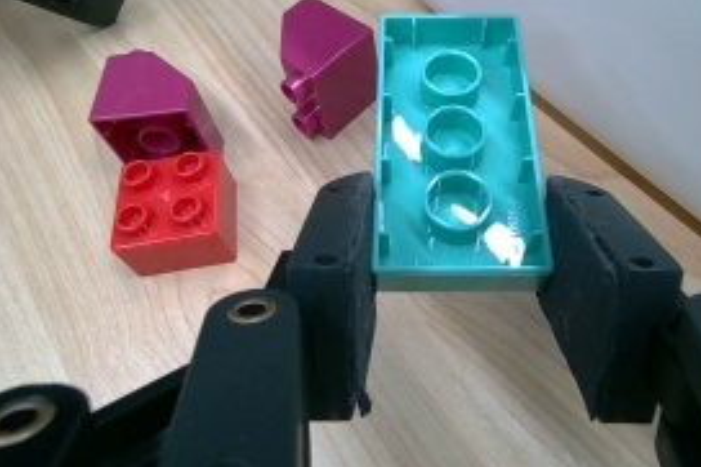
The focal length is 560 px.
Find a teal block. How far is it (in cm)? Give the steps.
Pixel: (457, 218)
Opposite edges: (377, 153), (537, 153)
Span in pixels = 537 - 377 = 160 px
Real span ≈ 3.2 cm
Depth = focal length × real span / span in pixels = 560 × 3.2 / 160 = 11.2 cm
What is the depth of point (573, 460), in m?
0.14
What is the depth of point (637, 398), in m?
0.08
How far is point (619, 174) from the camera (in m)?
0.19
